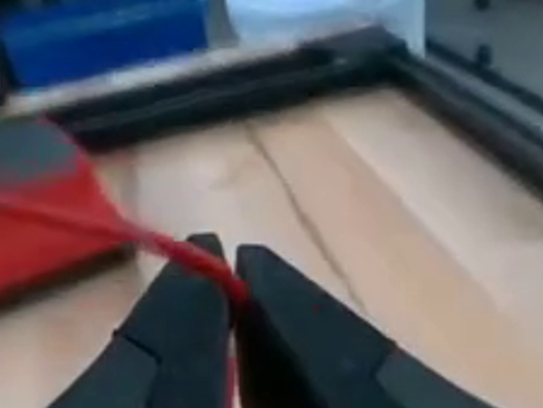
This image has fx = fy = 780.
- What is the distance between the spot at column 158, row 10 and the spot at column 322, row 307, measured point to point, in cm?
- It's about 183.2 cm.
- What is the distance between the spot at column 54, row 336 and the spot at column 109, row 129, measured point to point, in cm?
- It's about 20.5 cm.
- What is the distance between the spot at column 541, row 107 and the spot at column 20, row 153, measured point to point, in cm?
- It's about 214.2 cm.
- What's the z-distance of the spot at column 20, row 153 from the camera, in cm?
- 37.0 cm.
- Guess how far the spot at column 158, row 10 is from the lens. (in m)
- That's 1.833 m.
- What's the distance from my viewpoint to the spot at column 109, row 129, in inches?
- 19.6 in from the camera.
